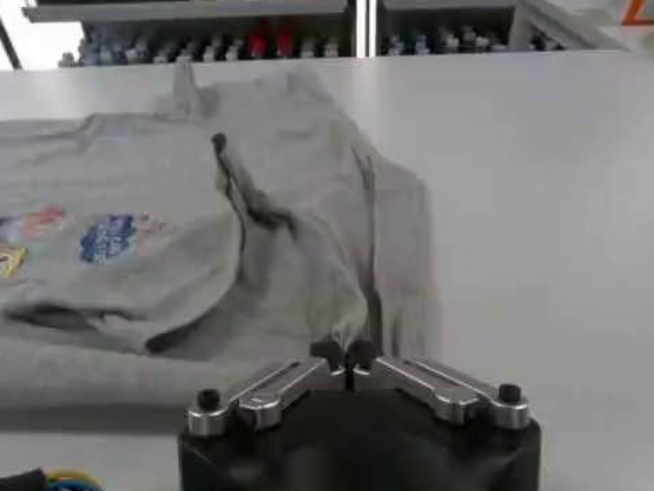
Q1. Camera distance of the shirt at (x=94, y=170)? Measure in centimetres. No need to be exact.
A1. 38 centimetres

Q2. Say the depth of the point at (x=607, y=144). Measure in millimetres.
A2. 406 millimetres

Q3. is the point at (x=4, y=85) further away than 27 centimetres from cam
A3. yes

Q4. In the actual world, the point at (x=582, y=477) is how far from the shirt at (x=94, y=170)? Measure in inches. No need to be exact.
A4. 15 inches

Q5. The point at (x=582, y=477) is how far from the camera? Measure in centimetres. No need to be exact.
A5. 18 centimetres

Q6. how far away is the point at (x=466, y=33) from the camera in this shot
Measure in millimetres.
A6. 1334 millimetres

